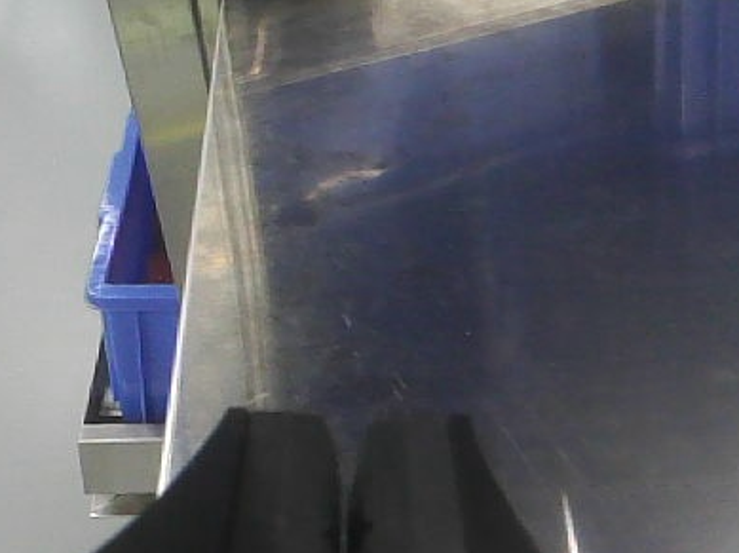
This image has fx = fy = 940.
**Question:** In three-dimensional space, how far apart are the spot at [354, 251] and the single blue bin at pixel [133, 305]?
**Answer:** I get 451mm.

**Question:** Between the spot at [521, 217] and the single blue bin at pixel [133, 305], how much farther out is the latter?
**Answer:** My estimate is 395mm.

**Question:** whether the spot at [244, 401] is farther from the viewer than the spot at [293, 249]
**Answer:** No.

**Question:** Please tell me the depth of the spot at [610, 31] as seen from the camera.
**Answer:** About 472mm from the camera.

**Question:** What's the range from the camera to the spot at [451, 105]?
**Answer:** Maybe 412mm.

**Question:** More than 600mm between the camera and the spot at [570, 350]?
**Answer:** No.

